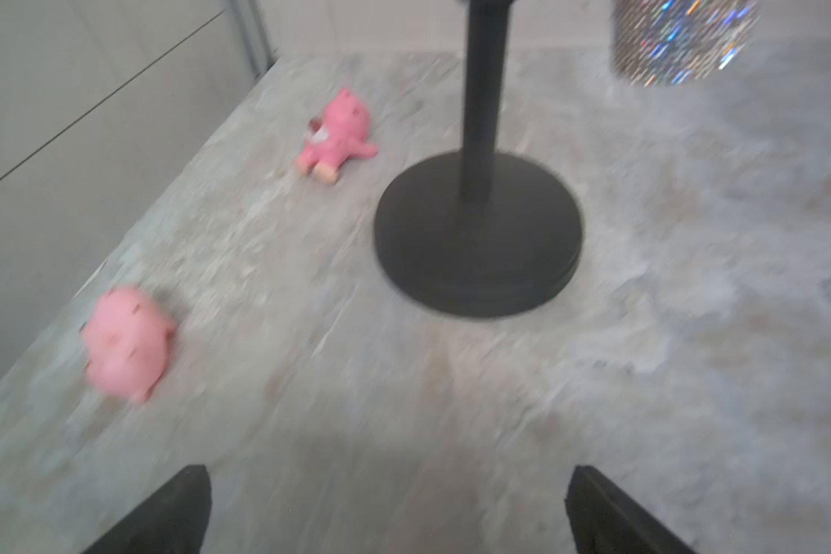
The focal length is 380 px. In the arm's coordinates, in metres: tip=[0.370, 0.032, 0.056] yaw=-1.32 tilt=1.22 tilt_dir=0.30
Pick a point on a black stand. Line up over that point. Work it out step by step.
Black stand: at (479, 223)
Spot straight below the gripper: (407, 522)
Offset right in the picture ≈ 0.042 m
Offset up in the picture ≈ 0.120 m
Picture right, in the arm's axes = (cos(yaw), sin(yaw)) = (cos(-1.32), sin(-1.32)) = (0.248, -0.969)
Picture up, in the arm's axes = (-sin(yaw), cos(yaw)) = (0.969, 0.248)
Move = offset right * picture right + offset up * picture up = 0.042 * (0.248, -0.969) + 0.120 * (0.969, 0.248) = (0.127, -0.011) m
Target = tip + move = (0.370, 0.032) + (0.127, -0.011) = (0.497, 0.021) m
Length of the move = sqrt(0.127^2 + (-0.011)^2) = 0.127 m
Already lined up (within 0.02 m)? 0.127 >= 0.02, so no
